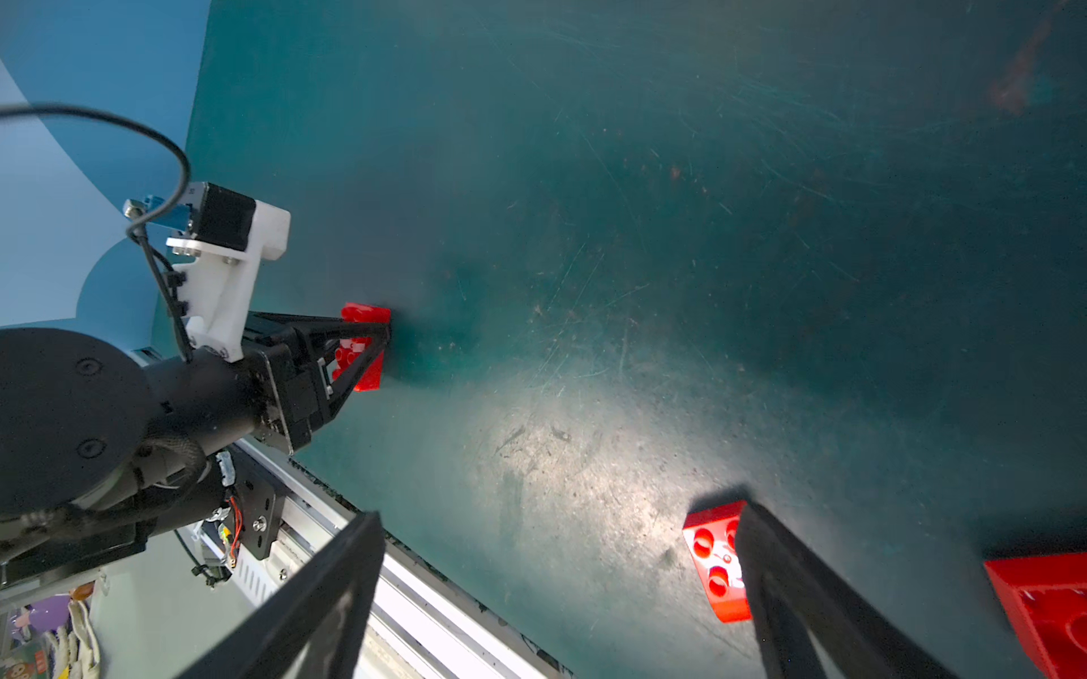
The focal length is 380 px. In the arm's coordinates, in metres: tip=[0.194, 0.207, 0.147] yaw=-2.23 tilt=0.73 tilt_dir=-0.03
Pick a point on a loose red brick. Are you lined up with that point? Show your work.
Loose red brick: at (714, 564)
Where the gripper would land if lowered vertically: (652, 437)
Gap right in the picture ≈ 0.031 m
Gap up in the picture ≈ -0.050 m
Picture right, in the arm's axes = (cos(yaw), sin(yaw)) = (cos(-2.23), sin(-2.23)) = (-0.612, -0.790)
Picture up, in the arm's axes = (-sin(yaw), cos(yaw)) = (0.790, -0.612)
Move = gap right × picture right + gap up × picture up = 0.031 × (-0.612, -0.790) + (-0.050) × (0.790, -0.612) = (-0.058, 0.006) m
Goal = tip + move = (0.194, 0.207) + (-0.058, 0.006) = (0.136, 0.213) m
Length of the move = √((-0.058)² + 0.006²) = 0.058 m
Lined up (within 0.02 m)? 0.058 ≥ 0.02, so no
